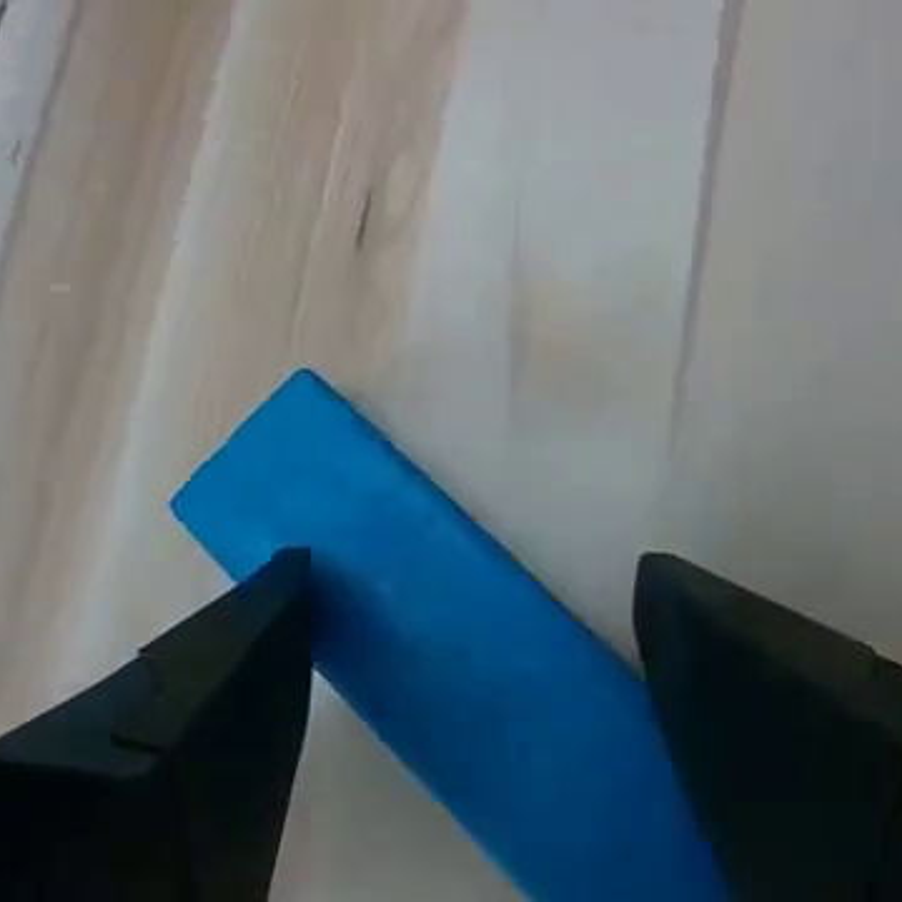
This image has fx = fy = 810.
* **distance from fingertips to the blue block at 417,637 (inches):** 0.5
